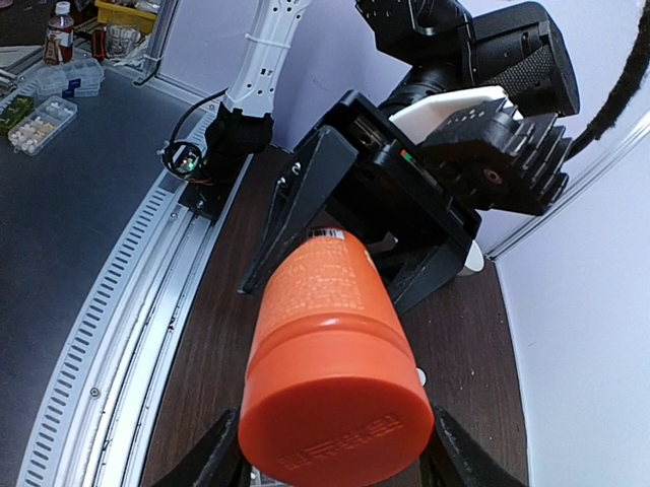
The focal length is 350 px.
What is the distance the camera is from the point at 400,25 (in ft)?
0.64

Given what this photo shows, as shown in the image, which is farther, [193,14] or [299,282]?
[193,14]

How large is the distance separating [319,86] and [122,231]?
45.9 cm

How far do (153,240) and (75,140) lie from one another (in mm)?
240

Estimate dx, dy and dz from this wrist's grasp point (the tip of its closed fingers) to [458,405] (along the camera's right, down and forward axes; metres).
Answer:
(0.229, 0.241, 0.449)

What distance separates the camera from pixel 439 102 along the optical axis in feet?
0.43

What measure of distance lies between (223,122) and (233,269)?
0.689ft

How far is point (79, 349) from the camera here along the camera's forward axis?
1.004ft

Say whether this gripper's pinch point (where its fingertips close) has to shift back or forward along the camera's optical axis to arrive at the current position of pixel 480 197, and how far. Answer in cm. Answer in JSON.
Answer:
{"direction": "forward", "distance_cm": 2.3}

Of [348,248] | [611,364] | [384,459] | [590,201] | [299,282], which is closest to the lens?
[384,459]

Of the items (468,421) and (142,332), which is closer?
(142,332)

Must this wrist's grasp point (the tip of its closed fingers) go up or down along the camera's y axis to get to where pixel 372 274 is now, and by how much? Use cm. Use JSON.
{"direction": "up", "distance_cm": 4.2}

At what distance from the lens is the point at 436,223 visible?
0.16 metres

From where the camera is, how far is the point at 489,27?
0.541 ft

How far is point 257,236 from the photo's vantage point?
53.6 cm

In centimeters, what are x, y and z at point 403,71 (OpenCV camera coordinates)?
(14.4, -33.1, 60.9)

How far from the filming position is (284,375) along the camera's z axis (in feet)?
0.24

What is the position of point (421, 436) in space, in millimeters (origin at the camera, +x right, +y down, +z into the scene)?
(23, 50, 76)

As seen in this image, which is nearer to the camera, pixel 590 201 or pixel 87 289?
pixel 87 289

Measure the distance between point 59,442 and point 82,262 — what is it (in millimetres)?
224

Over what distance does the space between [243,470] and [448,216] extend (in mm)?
139

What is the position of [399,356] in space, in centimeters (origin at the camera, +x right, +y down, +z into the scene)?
(1.8, 2.9, 8.3)

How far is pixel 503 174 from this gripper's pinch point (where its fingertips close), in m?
0.09

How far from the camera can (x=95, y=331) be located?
0.33 m

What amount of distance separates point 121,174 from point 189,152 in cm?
13.3

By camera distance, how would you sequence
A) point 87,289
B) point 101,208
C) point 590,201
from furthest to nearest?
point 590,201, point 101,208, point 87,289

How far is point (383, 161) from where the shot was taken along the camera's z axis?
0.15 m
